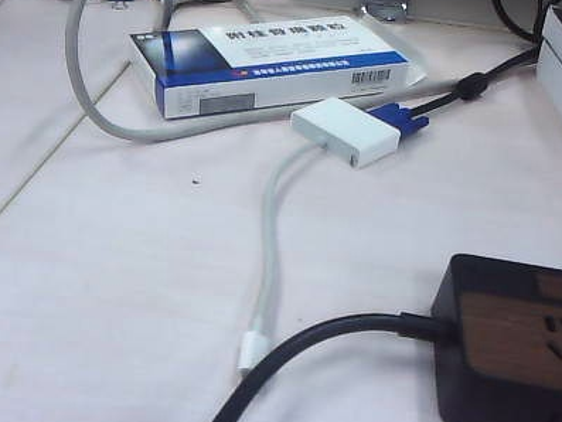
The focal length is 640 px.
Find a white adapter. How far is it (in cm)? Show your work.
Position in the image: (331, 123)
Opposite edges: (302, 109), (386, 153)
Size in the image = √((386 − 302)² + (153 − 109)²) = 95 px
Actual size ≈ 6.2 cm
Distance from the camera = focal length × actual size ÷ size in the image = 640 × 6.2 ÷ 95 = 41.8 cm
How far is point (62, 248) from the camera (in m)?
0.318
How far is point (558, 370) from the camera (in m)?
0.234
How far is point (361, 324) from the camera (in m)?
0.263
